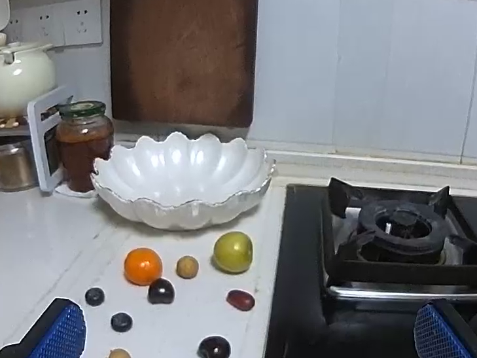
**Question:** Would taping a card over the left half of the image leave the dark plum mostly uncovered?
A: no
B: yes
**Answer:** A

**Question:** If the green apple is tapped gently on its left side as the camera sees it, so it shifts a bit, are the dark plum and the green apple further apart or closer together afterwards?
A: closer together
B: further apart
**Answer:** B

